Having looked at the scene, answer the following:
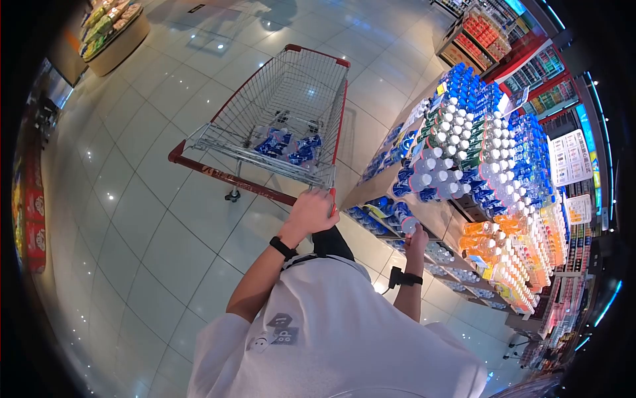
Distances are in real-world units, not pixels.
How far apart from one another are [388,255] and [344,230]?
42.6cm

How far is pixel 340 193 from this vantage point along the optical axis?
1.603m

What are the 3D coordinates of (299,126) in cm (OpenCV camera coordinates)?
(-13.5, -42.3, 115.3)

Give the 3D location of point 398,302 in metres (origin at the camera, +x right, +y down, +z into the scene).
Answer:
(0.217, 0.298, 0.492)

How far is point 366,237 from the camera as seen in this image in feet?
5.158

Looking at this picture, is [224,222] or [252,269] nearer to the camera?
[252,269]

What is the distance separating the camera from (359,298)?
0.333 m

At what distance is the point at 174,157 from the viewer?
0.502 metres

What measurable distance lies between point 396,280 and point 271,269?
1.194 ft

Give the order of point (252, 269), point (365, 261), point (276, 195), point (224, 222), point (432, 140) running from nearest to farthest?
point (252, 269) → point (276, 195) → point (432, 140) → point (224, 222) → point (365, 261)

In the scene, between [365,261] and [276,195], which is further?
[365,261]

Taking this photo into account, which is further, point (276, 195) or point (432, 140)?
point (432, 140)

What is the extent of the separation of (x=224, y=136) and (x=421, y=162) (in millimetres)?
833

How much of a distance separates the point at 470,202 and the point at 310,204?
0.790 m

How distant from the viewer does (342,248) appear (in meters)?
0.822

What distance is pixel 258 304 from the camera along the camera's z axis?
393mm

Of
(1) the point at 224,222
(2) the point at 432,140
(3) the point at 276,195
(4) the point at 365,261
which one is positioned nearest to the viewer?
(3) the point at 276,195

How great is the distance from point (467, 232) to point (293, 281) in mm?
939

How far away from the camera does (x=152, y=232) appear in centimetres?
120.3

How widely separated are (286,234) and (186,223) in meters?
1.260

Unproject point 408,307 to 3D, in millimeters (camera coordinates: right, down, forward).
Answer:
(240, 304, 468)

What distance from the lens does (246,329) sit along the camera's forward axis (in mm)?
301

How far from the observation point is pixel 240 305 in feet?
1.228
